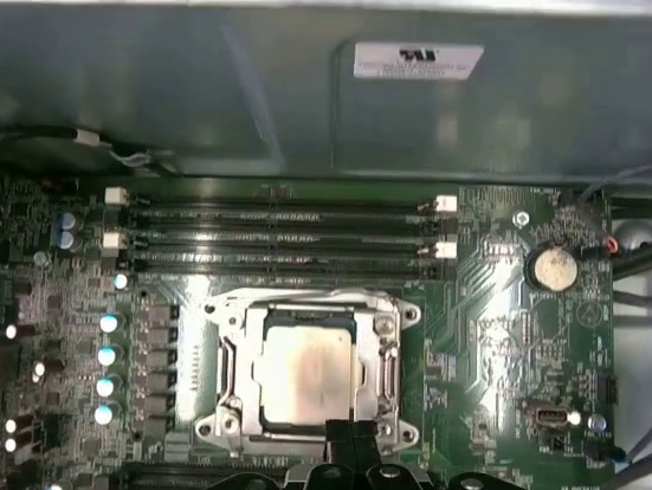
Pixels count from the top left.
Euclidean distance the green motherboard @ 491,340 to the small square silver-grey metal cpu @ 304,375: 8.8 centimeters
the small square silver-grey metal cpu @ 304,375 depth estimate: 20.8 centimeters
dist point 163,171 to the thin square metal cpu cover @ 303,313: 9.5 centimeters
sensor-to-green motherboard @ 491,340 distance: 21.8 centimeters
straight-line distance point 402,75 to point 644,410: 21.3 centimeters
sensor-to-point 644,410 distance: 22.8 centimeters
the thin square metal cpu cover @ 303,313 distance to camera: 21.5 centimeters
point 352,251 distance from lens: 22.0 centimeters
